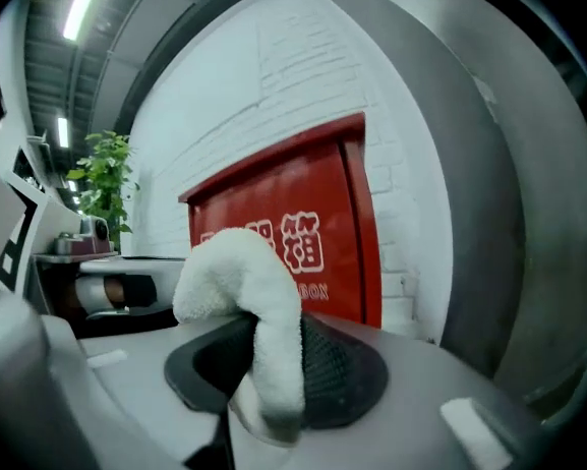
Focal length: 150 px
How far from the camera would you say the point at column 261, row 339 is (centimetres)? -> Roughly 8.4 cm.
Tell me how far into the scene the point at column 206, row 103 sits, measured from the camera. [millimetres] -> Close to 621 mm.
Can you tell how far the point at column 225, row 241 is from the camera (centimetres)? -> Roughly 9.3 cm from the viewpoint.
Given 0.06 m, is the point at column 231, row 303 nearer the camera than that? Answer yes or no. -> No
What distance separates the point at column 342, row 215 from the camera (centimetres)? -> Around 16.6 cm.
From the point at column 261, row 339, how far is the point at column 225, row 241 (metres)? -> It's about 0.067 m.
